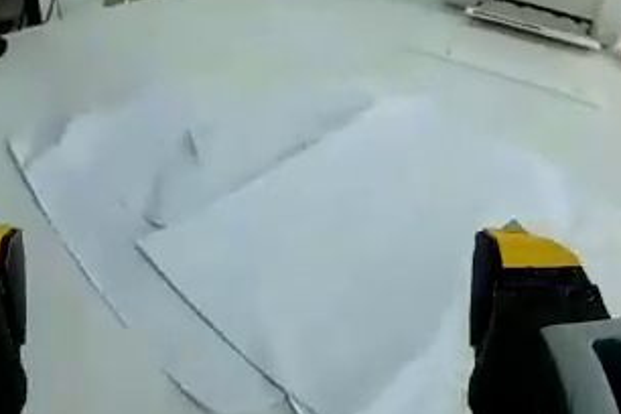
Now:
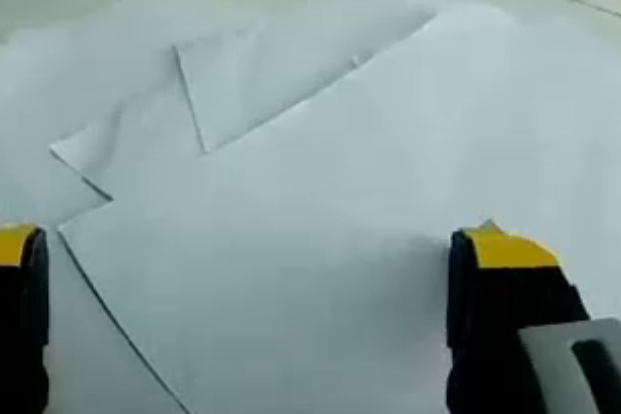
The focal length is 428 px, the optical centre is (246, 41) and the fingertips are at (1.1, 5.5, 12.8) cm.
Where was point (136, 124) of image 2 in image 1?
[172, 188]
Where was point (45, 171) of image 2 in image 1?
[119, 212]
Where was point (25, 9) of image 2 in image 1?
[66, 86]
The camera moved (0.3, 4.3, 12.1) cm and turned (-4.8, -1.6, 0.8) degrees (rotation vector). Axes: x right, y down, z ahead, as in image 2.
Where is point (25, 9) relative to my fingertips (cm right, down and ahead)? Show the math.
In image 1: (66, 86)
Lens distortion: too large to triangulate
Depth ≈ 29.3 cm
Right of the camera ≈ -16.8 cm
Down from the camera ≈ -2.5 cm
From the fingertips = (right, down, depth) - fingertips = (-16.8, -2.5, 29.3) - (1.1, 5.5, 12.8) = (-17.9, -8.0, 16.5) cm
Between the fingers? no
